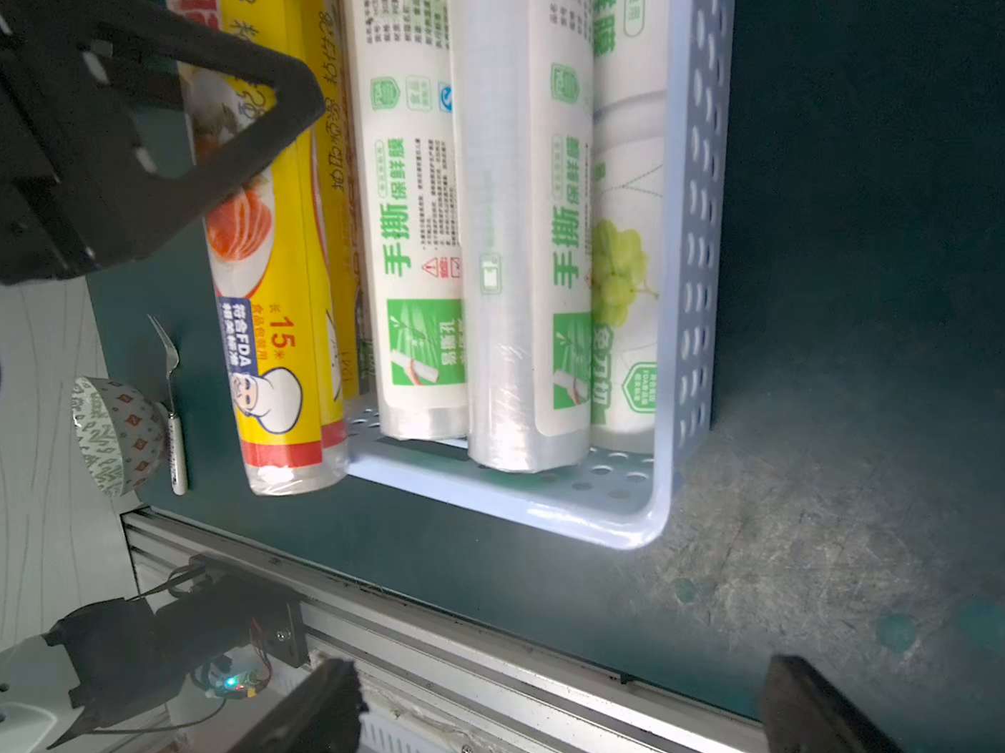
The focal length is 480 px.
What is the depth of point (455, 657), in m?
0.34
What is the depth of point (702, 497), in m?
0.23
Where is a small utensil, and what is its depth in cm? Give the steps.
Pixel: (172, 355)
Edges: (162, 326), (184, 493)
Size in pixels = sqrt((184 - 162)^2 + (493 - 326)^2) = 168 px
Physical size: about 16.3 cm
Distance = focal length * physical size / size in pixels = 480 * 16.3 / 168 = 46.6 cm
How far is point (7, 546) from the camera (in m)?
0.57
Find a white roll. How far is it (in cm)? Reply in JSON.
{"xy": [520, 45], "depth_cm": 14.3}
